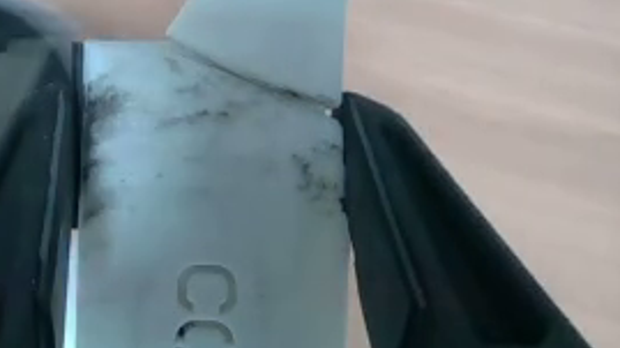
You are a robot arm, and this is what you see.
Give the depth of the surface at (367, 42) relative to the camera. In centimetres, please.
From the lens, the surface at (367, 42) is about 55.7 cm away.
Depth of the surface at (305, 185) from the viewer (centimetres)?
From the viewpoint of this photo, the surface at (305, 185) is 13.1 cm away.
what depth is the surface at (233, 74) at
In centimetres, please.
The depth of the surface at (233, 74) is 13.0 cm.
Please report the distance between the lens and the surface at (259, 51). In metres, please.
Relative to the camera, the surface at (259, 51) sits at a depth of 0.131 m.
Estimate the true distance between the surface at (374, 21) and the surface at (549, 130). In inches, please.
From the surface at (374, 21) to the surface at (549, 130) it is 5.5 in.
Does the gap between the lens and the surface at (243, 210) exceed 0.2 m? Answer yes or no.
no
